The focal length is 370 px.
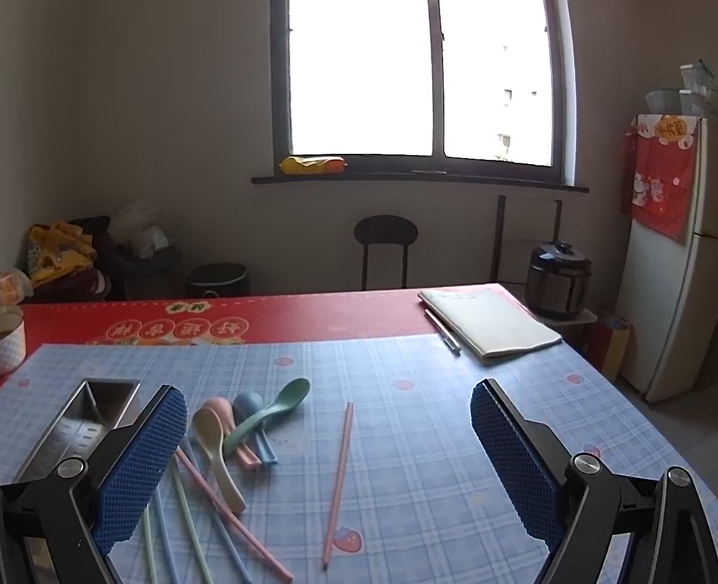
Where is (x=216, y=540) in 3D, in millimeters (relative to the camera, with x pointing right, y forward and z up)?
(-119, 256, -219)

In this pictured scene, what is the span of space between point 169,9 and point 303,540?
1702 millimetres

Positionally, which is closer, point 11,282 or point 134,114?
point 11,282

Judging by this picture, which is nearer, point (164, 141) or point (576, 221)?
point (164, 141)

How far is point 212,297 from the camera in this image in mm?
1228

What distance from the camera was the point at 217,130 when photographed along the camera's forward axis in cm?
125.9

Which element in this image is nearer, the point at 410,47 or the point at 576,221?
the point at 410,47

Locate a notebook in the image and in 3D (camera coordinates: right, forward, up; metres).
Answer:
[487, 320], at (0.235, 0.652, -0.052)

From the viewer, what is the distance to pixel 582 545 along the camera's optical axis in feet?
0.148

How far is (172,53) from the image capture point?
1.112 m

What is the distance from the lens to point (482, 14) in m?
1.336

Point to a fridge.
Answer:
(686, 262)

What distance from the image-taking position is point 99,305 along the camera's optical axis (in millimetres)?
702

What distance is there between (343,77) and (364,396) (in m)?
1.376

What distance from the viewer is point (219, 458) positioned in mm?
330

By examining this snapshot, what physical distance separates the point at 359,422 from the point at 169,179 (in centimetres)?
127.9

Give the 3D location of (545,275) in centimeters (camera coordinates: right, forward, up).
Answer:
(72.0, 130.4, 6.2)

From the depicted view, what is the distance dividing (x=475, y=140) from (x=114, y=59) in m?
1.629

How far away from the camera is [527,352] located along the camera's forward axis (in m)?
0.561

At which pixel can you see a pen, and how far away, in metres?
[442, 332], 0.627 metres
